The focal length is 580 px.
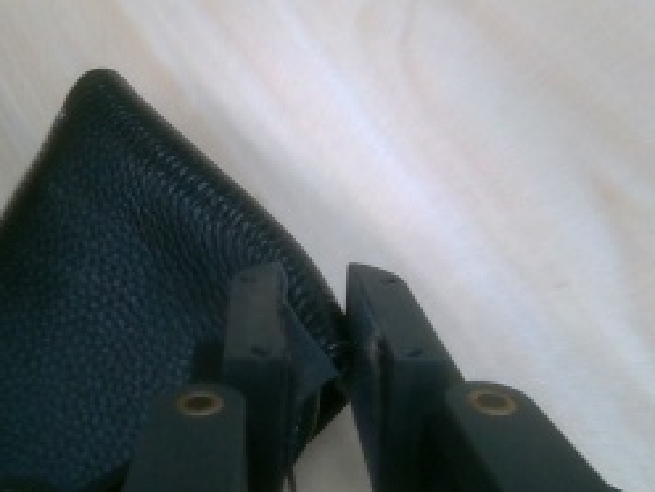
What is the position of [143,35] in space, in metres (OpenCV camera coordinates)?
(-0.057, -0.065, 0.175)

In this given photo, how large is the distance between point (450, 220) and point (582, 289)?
0.034 m

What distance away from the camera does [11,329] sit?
0.119 m

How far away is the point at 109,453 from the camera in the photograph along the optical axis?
0.102 meters

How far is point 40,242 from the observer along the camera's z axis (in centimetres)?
12.1

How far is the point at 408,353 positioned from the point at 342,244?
0.245 ft

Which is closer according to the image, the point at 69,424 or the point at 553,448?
the point at 553,448

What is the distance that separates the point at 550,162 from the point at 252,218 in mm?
84

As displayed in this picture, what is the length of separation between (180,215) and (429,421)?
60 mm

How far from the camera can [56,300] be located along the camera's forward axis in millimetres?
115

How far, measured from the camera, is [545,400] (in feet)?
0.443

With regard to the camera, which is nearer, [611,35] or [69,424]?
[69,424]

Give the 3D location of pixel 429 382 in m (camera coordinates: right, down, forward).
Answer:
(0.013, 0.018, 0.075)

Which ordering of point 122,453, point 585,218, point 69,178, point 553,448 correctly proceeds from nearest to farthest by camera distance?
point 553,448
point 122,453
point 69,178
point 585,218

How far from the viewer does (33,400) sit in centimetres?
11.1

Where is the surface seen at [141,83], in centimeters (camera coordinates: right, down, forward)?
(-5.6, -4.9, 17.0)

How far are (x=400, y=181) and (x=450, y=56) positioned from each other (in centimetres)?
3.8

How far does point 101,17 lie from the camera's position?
17.8 cm

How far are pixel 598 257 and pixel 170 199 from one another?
0.100 meters

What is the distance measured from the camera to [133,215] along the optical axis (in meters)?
0.113

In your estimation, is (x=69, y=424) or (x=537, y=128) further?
(x=537, y=128)

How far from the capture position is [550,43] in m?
0.161

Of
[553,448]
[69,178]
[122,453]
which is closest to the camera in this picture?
[553,448]
